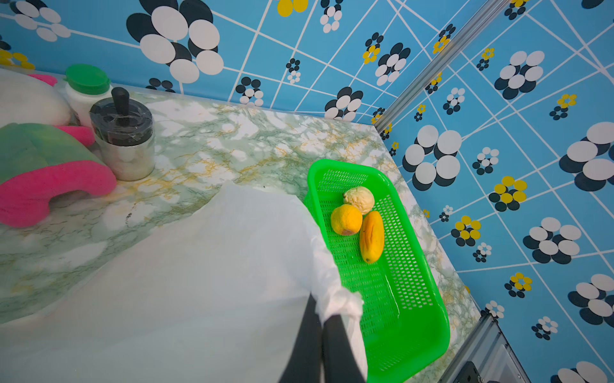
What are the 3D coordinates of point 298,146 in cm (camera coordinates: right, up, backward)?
(-6.0, 8.0, -59.6)

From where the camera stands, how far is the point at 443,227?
760mm

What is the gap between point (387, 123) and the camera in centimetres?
90.0

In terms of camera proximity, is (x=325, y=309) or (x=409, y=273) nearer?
(x=325, y=309)

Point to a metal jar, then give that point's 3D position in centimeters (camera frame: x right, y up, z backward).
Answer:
(122, 139), at (-25.8, 4.7, -28.0)

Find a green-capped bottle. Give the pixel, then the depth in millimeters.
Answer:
(86, 86), 283 millimeters

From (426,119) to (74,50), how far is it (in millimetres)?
924

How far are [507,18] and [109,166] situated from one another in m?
0.979

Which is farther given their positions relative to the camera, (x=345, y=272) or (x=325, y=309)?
(x=345, y=272)

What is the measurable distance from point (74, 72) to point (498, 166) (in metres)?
0.929

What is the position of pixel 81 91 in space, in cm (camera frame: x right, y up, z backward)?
(-32.1, 10.7, -28.7)

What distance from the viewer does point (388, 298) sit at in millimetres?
496

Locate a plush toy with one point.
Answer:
[50, 172]

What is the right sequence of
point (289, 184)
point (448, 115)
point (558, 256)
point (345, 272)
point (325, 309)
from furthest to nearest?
point (448, 115), point (558, 256), point (289, 184), point (345, 272), point (325, 309)

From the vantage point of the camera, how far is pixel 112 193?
12.84 inches

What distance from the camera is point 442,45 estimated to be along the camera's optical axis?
70.4 centimetres

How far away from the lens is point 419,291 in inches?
18.48

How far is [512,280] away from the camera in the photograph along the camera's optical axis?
62.0 cm

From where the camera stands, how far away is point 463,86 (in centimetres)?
70.3

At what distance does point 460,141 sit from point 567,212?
30.4 cm
